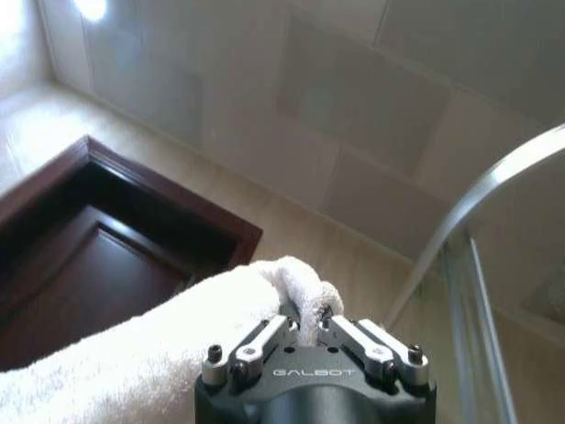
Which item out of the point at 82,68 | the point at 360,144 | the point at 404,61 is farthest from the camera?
the point at 82,68

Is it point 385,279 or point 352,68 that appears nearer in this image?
point 352,68

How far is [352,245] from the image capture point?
129.3 cm

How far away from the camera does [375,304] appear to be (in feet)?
3.75

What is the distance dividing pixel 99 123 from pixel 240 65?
2.392ft

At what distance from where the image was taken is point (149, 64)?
1.30m

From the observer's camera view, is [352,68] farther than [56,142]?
No

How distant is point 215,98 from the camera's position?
1264 mm

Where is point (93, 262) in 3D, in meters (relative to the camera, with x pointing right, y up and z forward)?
(-0.699, -0.139, 1.108)

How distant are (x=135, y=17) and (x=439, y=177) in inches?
50.97

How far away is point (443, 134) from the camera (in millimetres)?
1032

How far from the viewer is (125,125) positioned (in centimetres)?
142.1

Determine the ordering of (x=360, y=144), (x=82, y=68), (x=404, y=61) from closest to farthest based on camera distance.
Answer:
(x=404, y=61), (x=360, y=144), (x=82, y=68)

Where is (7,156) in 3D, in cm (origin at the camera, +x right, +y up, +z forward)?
(-106.3, 16.1, 117.2)

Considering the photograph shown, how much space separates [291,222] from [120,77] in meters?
0.93

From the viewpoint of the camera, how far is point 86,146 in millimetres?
1254

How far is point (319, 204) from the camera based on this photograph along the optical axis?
1319mm

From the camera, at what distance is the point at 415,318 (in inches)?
35.87

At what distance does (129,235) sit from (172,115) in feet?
1.48

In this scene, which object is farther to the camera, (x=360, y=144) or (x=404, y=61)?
(x=360, y=144)

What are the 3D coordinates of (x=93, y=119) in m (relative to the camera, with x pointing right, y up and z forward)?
(-0.879, 0.322, 1.397)

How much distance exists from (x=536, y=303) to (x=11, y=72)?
91.70 inches

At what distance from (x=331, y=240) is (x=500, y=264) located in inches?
26.09
